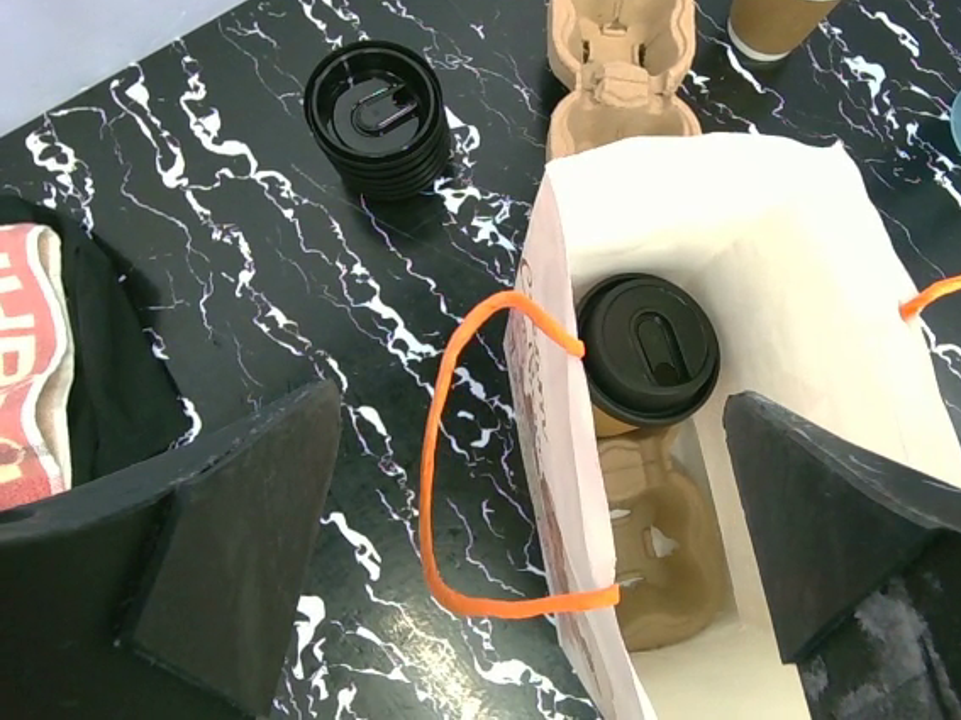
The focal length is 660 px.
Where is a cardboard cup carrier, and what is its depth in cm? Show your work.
Pixel: (619, 34)
Opposite edges: (549, 59), (693, 53)
Size in pixels = sqrt((693 - 549)**2 + (59 - 53)**2) = 144 px
Physical size ~ 10.4 cm
Distance from the camera = focal length * physical size / size in pixels = 660 * 10.4 / 144 = 47.7 cm
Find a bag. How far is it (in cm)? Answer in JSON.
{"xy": [763, 224], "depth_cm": 29.5}
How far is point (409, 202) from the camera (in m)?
0.502
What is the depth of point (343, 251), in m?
0.488
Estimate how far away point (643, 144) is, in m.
0.225
